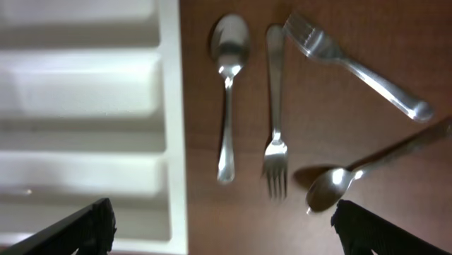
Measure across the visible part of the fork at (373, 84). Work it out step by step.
Physical size ≈ 19.2 cm
Endpoints: (285, 22), (426, 121)
Size in pixels = √((426 − 285)² + (121 − 22)²) = 172 px
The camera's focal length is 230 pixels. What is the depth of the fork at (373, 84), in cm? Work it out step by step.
Distance = focal length × physical size ÷ size in pixels = 230 × 19.2 ÷ 172 = 25.7 cm
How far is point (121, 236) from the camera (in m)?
0.266
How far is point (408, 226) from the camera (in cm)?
28.0
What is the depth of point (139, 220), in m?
0.287
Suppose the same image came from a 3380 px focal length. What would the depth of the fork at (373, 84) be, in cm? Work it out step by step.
Distance = focal length × physical size ÷ size in pixels = 3380 × 19.2 ÷ 172 = 377.3 cm
